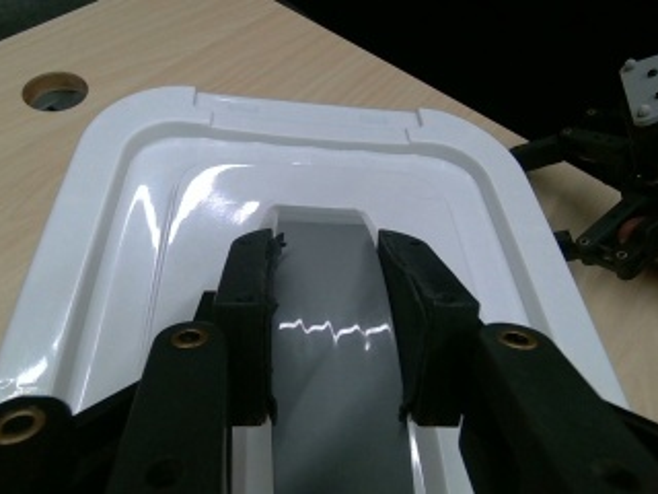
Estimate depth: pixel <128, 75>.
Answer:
about 36.7 cm
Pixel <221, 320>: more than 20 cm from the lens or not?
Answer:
no
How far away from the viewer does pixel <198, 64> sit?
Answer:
about 39.1 cm
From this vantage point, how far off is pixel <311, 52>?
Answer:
about 43.5 cm
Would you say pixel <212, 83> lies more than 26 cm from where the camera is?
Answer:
yes
